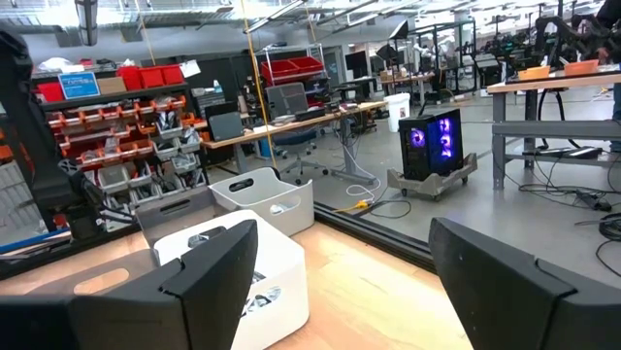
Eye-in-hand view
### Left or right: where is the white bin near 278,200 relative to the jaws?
The white bin near 278,200? left.

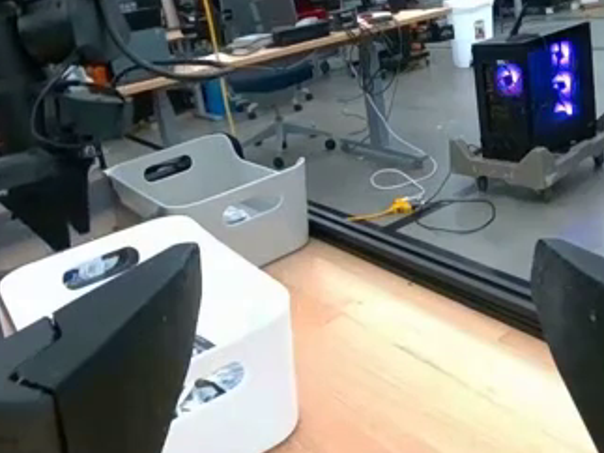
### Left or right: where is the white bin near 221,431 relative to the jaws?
The white bin near 221,431? left.

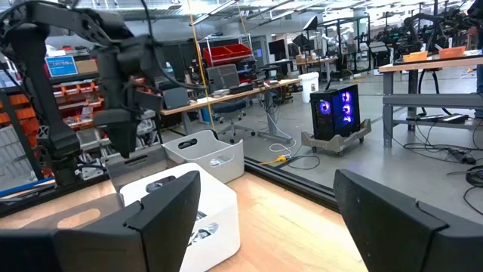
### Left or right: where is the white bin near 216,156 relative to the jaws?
The white bin near 216,156? left.

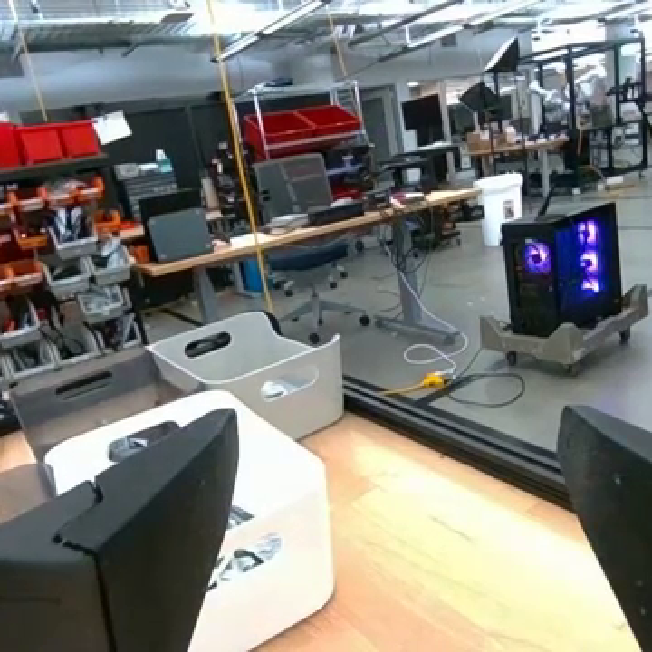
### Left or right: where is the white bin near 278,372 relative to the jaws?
The white bin near 278,372? left.

